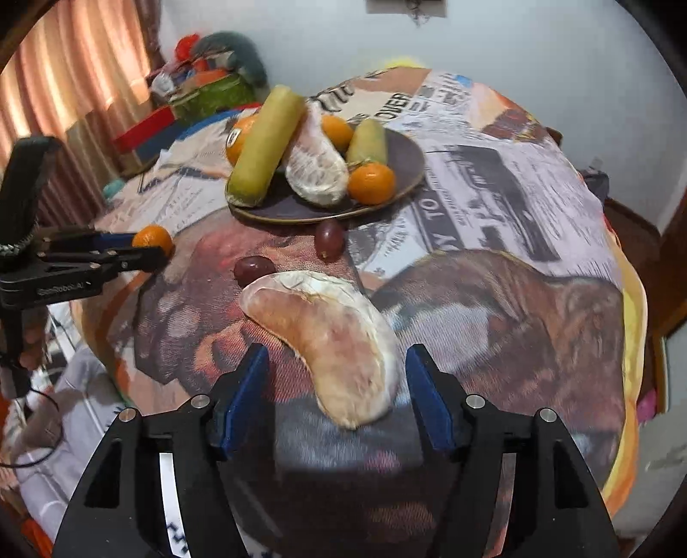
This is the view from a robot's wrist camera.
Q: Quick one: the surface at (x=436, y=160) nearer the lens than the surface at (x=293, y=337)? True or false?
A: False
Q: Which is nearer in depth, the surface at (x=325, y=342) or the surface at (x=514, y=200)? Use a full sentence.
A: The surface at (x=325, y=342) and the surface at (x=514, y=200) differ in depth, and the closer of them is the surface at (x=325, y=342).
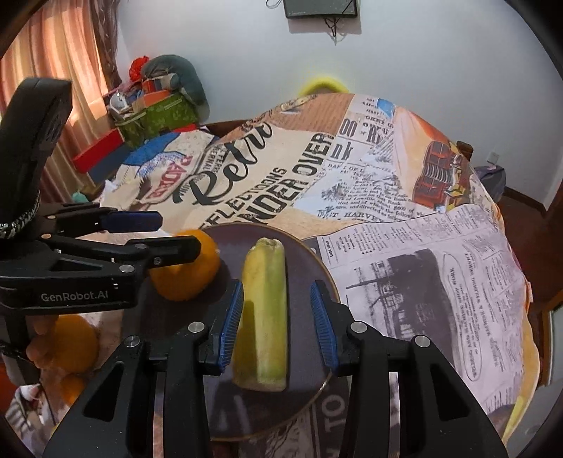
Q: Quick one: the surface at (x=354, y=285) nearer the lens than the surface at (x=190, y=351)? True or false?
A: False
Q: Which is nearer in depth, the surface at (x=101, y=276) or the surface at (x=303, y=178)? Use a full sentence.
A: The surface at (x=101, y=276) and the surface at (x=303, y=178) differ in depth, and the closer of them is the surface at (x=101, y=276).
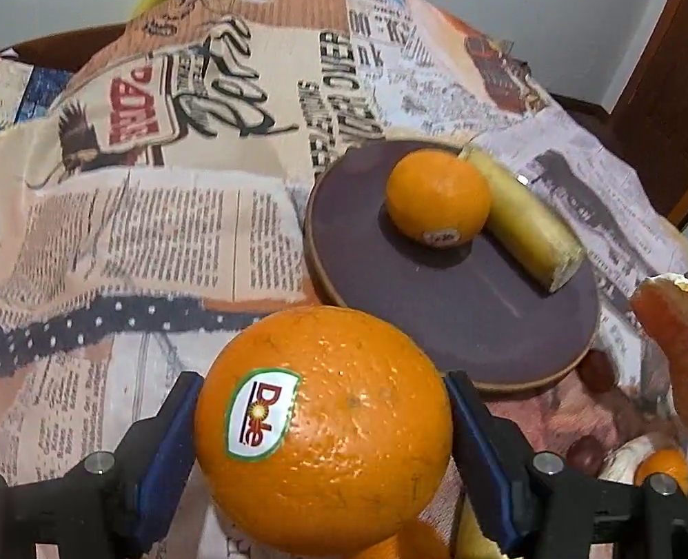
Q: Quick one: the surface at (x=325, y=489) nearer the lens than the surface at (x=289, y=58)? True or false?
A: True
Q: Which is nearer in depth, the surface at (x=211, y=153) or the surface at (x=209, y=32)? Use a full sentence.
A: The surface at (x=211, y=153) and the surface at (x=209, y=32) differ in depth, and the closer of them is the surface at (x=211, y=153).
